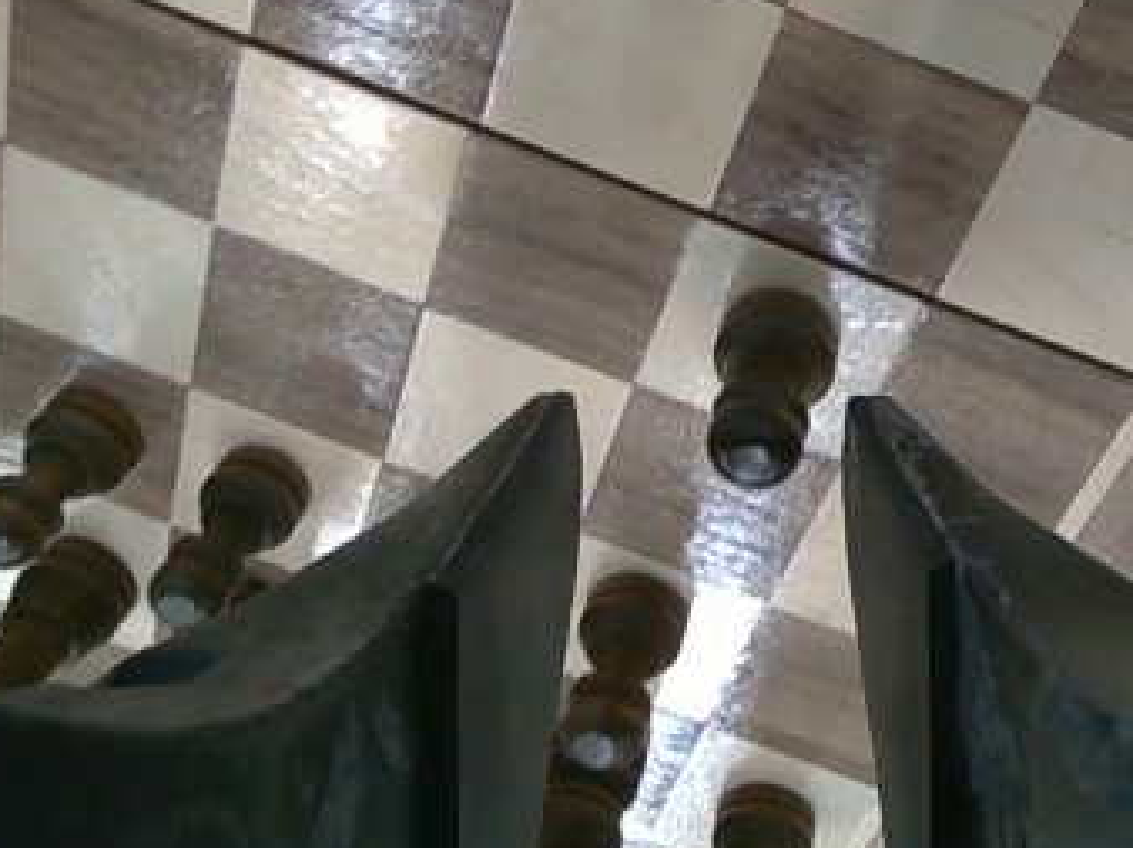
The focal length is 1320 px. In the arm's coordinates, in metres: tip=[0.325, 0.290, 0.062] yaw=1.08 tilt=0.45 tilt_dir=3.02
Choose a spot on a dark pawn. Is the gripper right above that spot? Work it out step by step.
Dark pawn: pixel (776, 350)
Where the gripper would land: (709, 410)
Gap right in the image ~ 0.007 m
Gap up in the image ~ 0.000 m
Image right, in the arm's axes = (cos(yaw), sin(yaw)) = (cos(1.08), sin(1.08)) = (0.471, 0.882)
Image up, in the arm's axes = (-sin(yaw), cos(yaw)) = (-0.882, 0.471)
Move = gap right * image right + gap up * image up = 0.007 * (0.471, 0.882) + 0.000 * (-0.882, 0.471) = (0.003, 0.006) m
Target = tip + move = (0.325, 0.290) + (0.003, 0.006) = (0.328, 0.296) m
Length of the move = sqrt(0.003**2 + 0.006**2) = 0.007 m
Lined up (within 0.02 m)? 0.007 < 0.02, so yes
